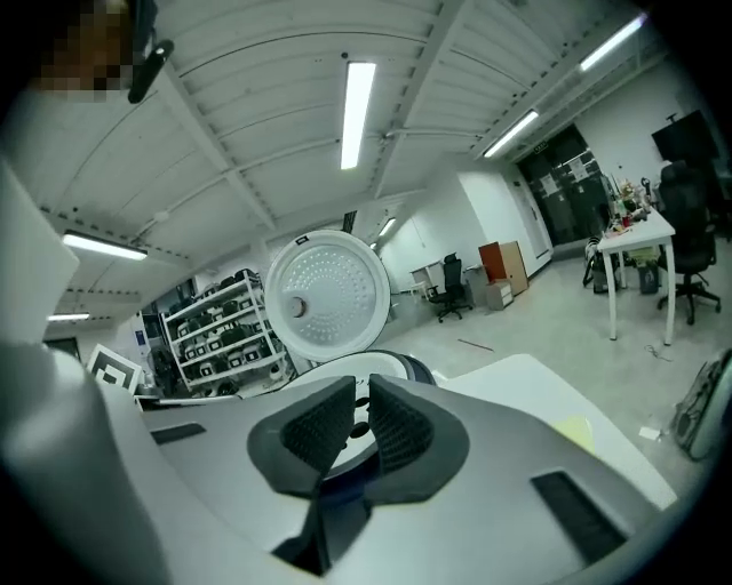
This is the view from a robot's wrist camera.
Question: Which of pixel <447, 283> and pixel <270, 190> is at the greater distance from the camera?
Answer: Pixel <447, 283>.

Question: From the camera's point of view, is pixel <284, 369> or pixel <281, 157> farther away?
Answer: Pixel <284, 369>.

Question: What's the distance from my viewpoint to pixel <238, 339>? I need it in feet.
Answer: 7.6 feet.

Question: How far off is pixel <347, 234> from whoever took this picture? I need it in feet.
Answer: 1.1 feet.

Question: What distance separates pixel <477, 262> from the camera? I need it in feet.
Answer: 9.3 feet.

